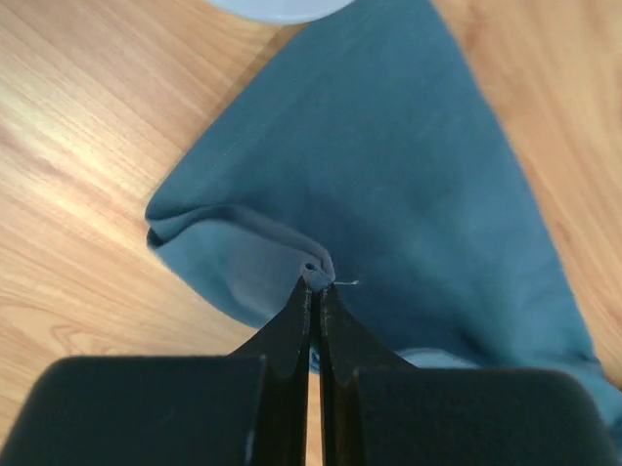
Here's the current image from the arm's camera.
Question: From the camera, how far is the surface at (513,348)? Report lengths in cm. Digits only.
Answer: 30.4

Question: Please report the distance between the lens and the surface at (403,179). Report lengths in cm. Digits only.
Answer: 24.1

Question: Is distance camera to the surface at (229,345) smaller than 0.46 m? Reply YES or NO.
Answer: YES

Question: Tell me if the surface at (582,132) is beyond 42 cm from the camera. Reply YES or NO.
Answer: NO

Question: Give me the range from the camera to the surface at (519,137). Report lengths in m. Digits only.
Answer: 0.259

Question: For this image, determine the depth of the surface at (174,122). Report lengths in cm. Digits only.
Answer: 19.9

